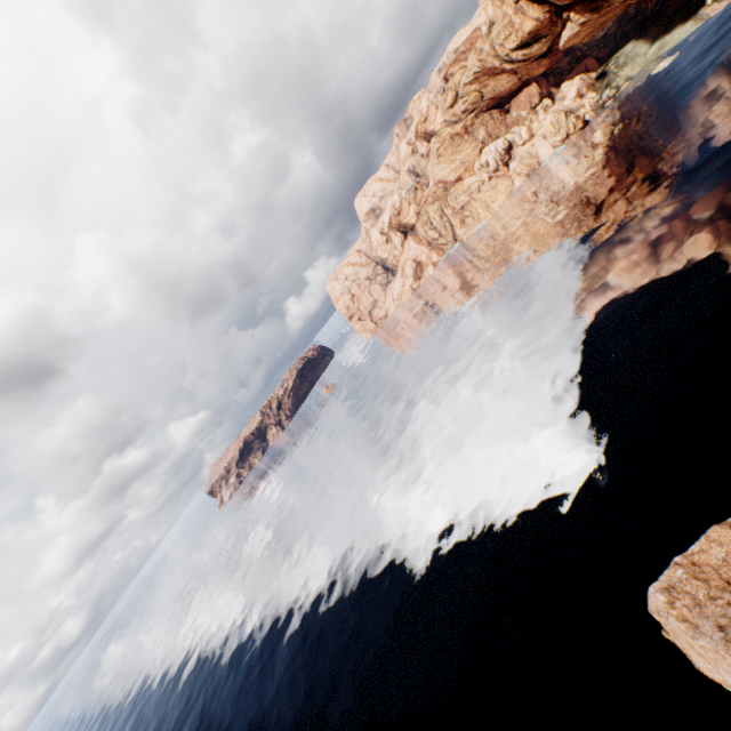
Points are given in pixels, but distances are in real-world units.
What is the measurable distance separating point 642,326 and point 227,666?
79.6 m

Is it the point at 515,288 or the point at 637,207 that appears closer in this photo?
the point at 637,207

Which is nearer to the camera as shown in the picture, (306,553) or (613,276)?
(613,276)

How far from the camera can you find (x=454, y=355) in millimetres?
67812

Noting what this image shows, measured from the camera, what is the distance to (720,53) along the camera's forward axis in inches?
2271

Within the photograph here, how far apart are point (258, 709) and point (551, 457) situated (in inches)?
1933

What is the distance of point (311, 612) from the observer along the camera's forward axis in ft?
169

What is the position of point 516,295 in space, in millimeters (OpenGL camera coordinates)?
(25814, 11982, -62344)

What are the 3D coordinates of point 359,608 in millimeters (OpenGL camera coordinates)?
(-747, -28866, -43469)

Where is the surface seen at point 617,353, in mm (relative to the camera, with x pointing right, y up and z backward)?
(24634, 1173, -35750)

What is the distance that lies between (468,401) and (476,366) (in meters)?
7.56

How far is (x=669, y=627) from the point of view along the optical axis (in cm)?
1955

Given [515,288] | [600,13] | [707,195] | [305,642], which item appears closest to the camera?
[707,195]

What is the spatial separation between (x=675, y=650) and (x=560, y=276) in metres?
46.5

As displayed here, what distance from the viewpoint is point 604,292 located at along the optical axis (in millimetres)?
43312

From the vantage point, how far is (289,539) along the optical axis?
7719cm

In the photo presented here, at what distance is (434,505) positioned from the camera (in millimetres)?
44125

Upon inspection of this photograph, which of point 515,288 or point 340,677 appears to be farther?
point 515,288

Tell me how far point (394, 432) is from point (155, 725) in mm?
75249

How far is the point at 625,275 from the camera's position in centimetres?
4222

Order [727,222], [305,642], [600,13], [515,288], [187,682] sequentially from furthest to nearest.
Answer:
1. [600,13]
2. [187,682]
3. [515,288]
4. [305,642]
5. [727,222]

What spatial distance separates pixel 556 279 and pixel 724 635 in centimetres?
4696

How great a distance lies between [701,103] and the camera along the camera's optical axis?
52625mm
